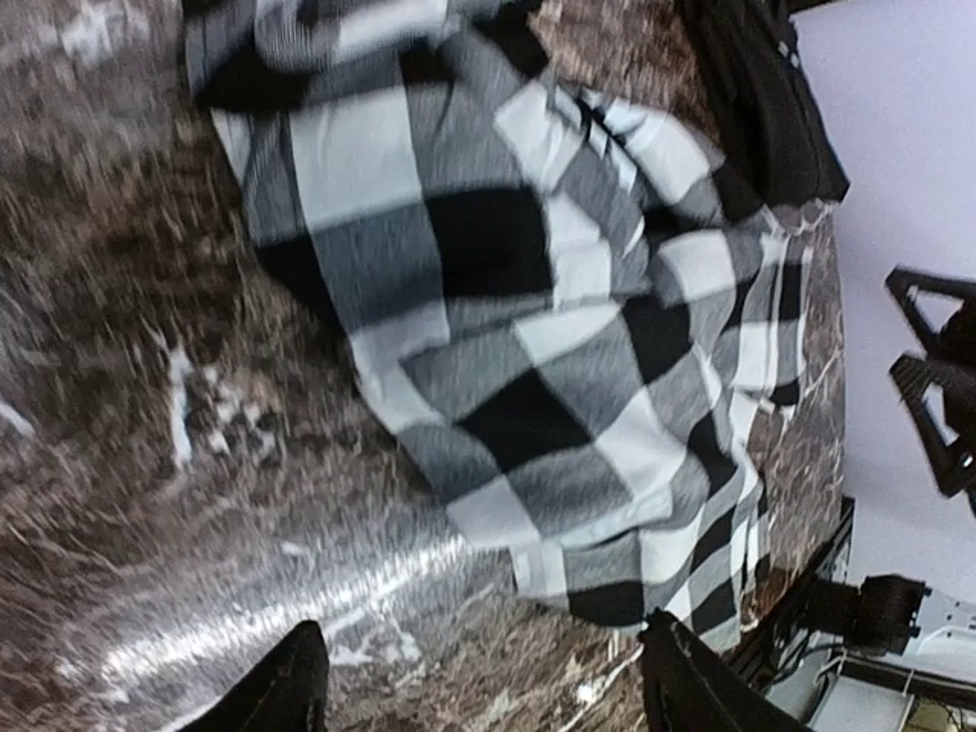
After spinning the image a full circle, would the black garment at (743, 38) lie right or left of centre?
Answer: right
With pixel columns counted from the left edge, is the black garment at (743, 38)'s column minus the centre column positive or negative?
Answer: positive
